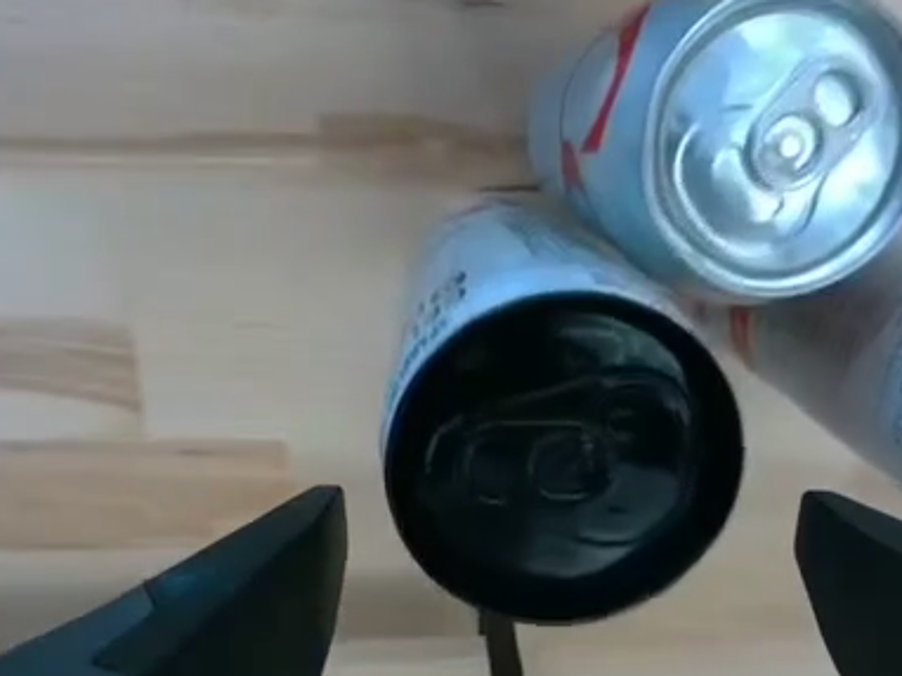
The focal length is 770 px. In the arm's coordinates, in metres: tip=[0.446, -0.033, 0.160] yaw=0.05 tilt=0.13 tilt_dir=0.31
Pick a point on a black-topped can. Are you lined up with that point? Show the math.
Black-topped can: at (567, 457)
Where the gripper would land: (568, 506)
Error right in the image ≈ 0.000 m
Error up in the image ≈ 0.008 m
Image right, in the arm's axes = (cos(yaw), sin(yaw)) = (cos(0.05), sin(0.05)) = (0.999, 0.050)
Image up, in the arm's axes = (-sin(yaw), cos(yaw)) = (-0.050, 0.999)
Move = error right × image right + error up × image up = 0.000 × (0.999, 0.050) + 0.008 × (-0.050, 0.999) = (0.000, 0.008) m
New position = tip + move = (0.446, -0.033) + (0.000, 0.008) = (0.446, -0.025) m
Distance to move = √(0.000² + 0.008²) = 0.008 m
Lined up (within 0.02 m)? 0.008 < 0.02, so yes
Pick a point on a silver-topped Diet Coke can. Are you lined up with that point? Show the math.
Silver-topped Diet Coke can: at (770, 133)
Where the gripper would land: (568, 506)
Error right in the image ≈ 0.042 m
Error up in the image ≈ 0.053 m
Image right, in the arm's axes = (cos(yaw), sin(yaw)) = (cos(0.05), sin(0.05)) = (0.999, 0.050)
Image up, in the arm's axes = (-sin(yaw), cos(yaw)) = (-0.050, 0.999)
Move = error right × image right + error up × image up = 0.042 × (0.999, 0.050) + 0.053 × (-0.050, 0.999) = (0.039, 0.055) m
New position = tip + move = (0.446, -0.033) + (0.039, 0.055) = (0.485, 0.022) m
Distance to move = √(0.039² + 0.055²) = 0.067 m
Lined up (within 0.02 m)? 0.067 ≥ 0.02, so no
